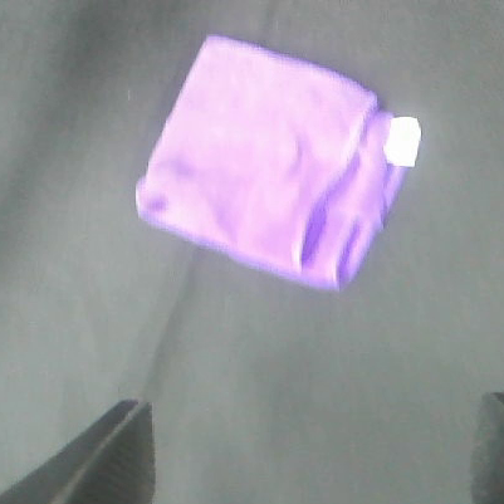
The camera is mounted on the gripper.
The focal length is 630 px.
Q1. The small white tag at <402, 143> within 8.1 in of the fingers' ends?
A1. no

